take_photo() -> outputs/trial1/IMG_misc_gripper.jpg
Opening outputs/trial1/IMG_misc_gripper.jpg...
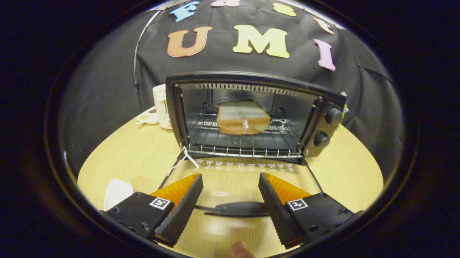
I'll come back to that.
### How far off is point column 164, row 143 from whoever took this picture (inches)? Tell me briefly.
About 11.7 inches from the camera.

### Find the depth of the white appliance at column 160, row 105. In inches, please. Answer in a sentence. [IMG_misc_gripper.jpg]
Its depth is about 11.7 inches.

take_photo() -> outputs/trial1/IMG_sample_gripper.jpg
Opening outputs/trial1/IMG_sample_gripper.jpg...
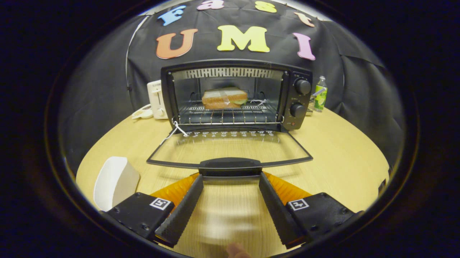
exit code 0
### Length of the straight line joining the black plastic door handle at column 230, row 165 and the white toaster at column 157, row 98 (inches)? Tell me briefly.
Around 13.9 inches.

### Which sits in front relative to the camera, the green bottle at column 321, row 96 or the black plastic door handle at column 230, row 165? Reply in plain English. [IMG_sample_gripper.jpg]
The black plastic door handle, by the look of it.

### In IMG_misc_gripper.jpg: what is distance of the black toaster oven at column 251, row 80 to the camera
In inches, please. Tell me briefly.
About 5.8 inches.

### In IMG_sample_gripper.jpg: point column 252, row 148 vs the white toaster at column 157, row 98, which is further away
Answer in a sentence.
The farther one is the white toaster at column 157, row 98.

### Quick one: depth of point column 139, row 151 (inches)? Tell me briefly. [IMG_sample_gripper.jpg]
Approximately 8.5 inches.

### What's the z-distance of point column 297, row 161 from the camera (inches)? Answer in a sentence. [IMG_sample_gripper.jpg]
I'd say 5.9 inches.

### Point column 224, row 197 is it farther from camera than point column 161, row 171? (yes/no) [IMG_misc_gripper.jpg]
no

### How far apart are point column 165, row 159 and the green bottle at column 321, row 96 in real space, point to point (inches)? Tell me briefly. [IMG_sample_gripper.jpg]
Around 25.5 inches.

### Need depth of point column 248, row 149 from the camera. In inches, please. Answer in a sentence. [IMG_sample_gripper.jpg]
Point column 248, row 149 sits about 9.4 inches away.

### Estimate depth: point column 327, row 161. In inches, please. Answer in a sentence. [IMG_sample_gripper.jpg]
The camera is 7.4 inches from point column 327, row 161.

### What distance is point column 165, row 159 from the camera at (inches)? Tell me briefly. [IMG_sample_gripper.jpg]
Around 7.7 inches.

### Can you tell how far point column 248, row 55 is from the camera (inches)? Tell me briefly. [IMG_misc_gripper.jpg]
About 20.8 inches from the camera.

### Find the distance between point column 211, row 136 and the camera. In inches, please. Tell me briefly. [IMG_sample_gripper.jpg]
Approximately 11.2 inches.

